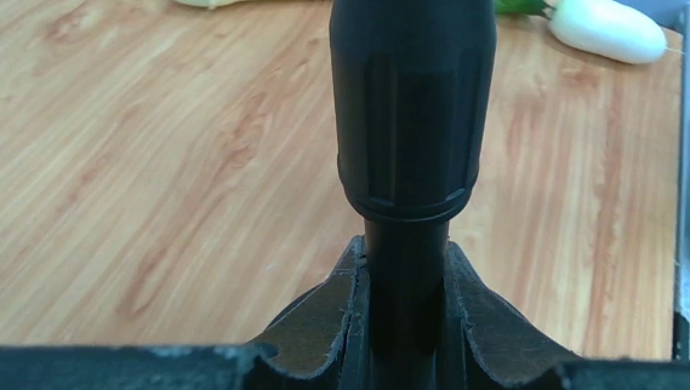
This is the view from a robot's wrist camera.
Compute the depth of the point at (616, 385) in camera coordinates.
1.2 in
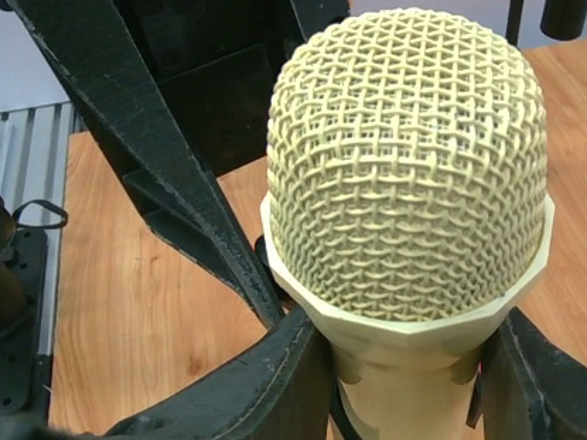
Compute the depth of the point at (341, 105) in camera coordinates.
3.2 in
